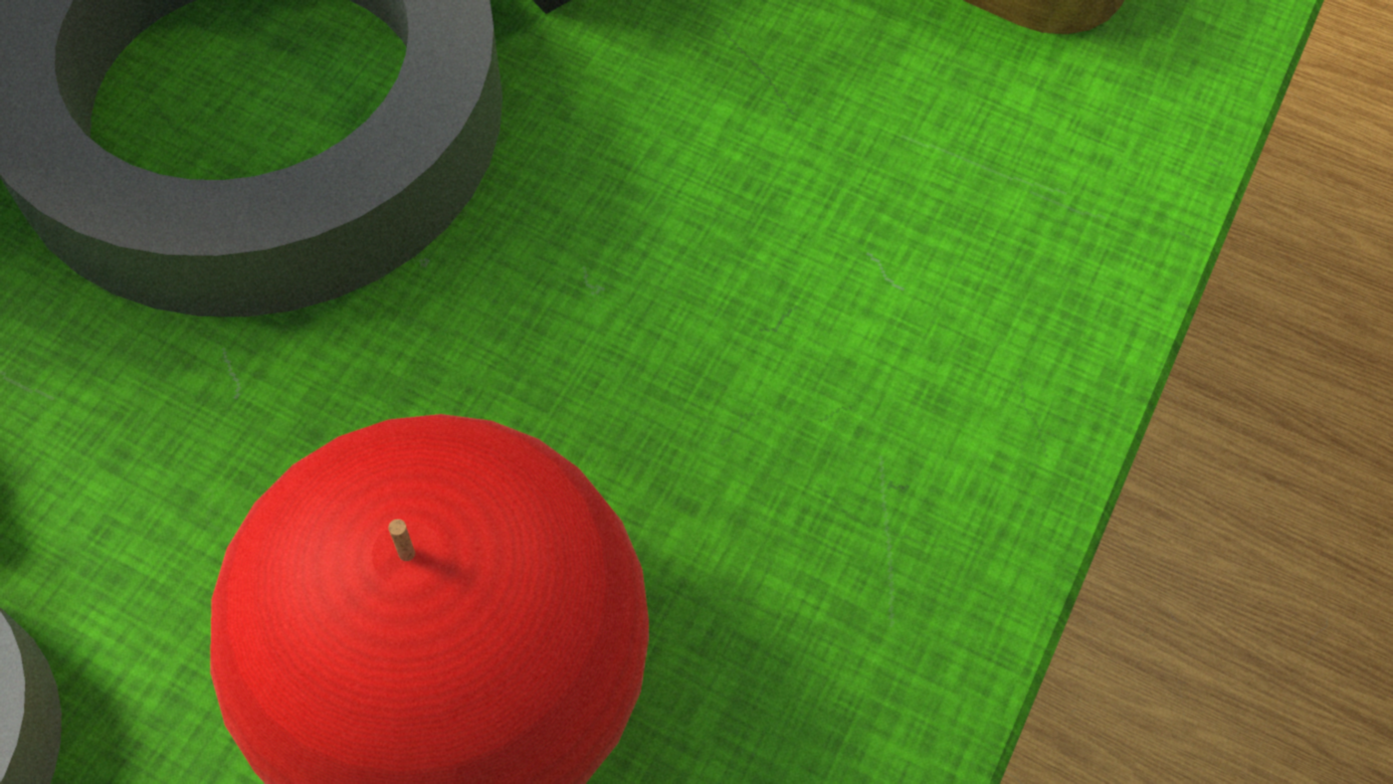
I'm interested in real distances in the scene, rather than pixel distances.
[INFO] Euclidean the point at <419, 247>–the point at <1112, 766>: 802 mm
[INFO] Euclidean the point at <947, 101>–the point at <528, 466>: 165 mm
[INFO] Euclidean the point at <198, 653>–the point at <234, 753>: 22 mm
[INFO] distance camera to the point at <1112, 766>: 1005 mm
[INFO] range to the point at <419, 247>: 333 mm
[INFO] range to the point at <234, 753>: 282 mm
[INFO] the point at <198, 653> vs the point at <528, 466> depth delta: 45 mm
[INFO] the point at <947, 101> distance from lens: 360 mm
